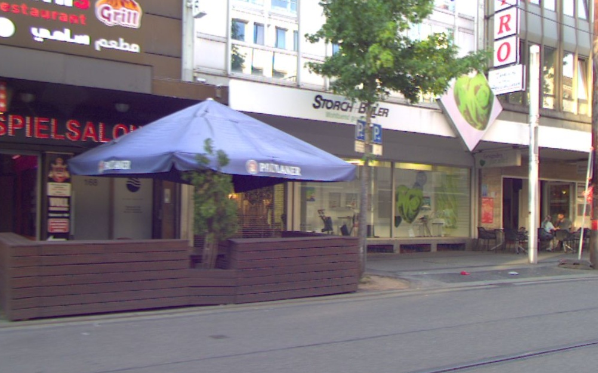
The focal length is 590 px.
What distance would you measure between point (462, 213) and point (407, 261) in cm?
618

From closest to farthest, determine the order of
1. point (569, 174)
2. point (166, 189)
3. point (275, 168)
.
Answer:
1. point (275, 168)
2. point (166, 189)
3. point (569, 174)

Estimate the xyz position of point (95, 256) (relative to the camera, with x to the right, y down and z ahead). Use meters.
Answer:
(-2.83, 0.94, 8.02)

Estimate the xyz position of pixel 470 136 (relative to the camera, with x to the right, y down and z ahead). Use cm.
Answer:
(460, -129, 1609)

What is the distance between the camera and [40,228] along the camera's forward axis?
41.2 feet

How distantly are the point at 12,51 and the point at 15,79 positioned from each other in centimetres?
69

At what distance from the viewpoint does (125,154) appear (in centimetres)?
952

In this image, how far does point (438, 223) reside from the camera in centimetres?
2069

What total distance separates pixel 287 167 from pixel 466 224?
12079mm

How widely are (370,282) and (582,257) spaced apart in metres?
9.57

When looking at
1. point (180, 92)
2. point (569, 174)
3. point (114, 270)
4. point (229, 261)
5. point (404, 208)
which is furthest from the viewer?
point (569, 174)

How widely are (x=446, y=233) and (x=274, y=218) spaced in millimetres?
6732

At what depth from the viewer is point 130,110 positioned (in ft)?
44.6

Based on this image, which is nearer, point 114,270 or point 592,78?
point 114,270

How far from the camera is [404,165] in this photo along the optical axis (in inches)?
896

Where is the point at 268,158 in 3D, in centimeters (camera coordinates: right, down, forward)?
(-51, -45, 980)

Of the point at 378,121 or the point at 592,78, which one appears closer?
the point at 378,121

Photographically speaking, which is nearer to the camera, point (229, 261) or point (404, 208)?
point (229, 261)

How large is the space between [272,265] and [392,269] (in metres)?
4.73

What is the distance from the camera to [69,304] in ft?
25.6

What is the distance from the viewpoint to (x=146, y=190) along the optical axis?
47.1ft

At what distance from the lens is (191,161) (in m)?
8.63

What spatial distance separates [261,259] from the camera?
9.47m
